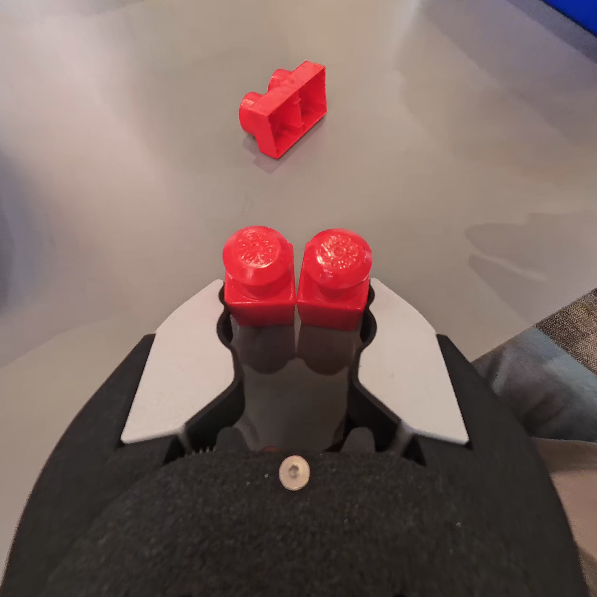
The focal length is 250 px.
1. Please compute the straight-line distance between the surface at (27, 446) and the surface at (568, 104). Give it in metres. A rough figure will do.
Roughly 0.43 metres in a straight line.
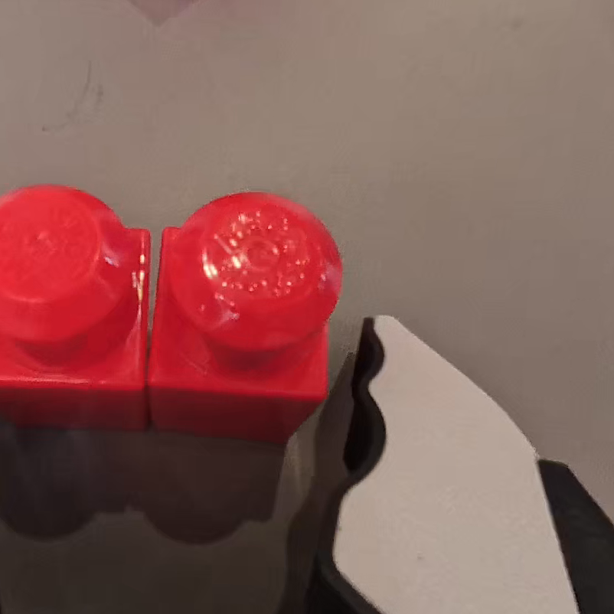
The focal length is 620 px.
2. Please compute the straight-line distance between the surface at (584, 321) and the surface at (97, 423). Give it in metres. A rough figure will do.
Roughly 0.12 metres in a straight line.
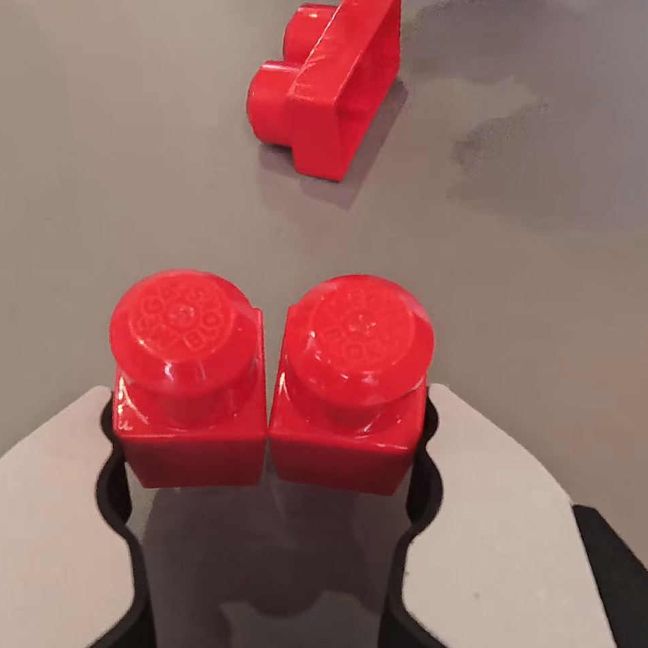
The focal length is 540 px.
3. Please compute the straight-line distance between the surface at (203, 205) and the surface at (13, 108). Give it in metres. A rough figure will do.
Roughly 0.10 metres in a straight line.
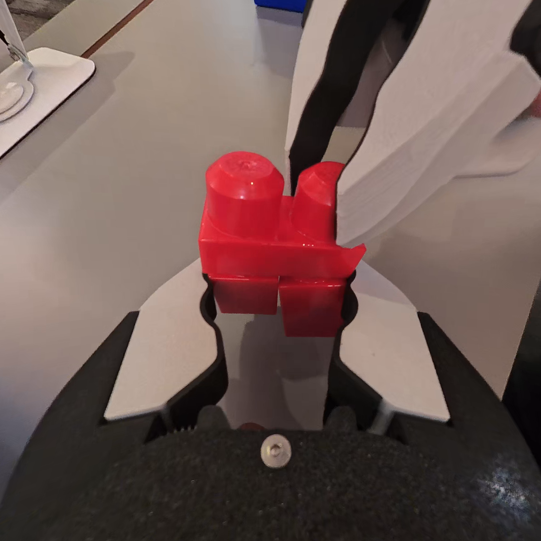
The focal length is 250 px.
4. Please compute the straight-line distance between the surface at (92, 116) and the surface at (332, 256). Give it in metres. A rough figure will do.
Roughly 0.38 metres in a straight line.
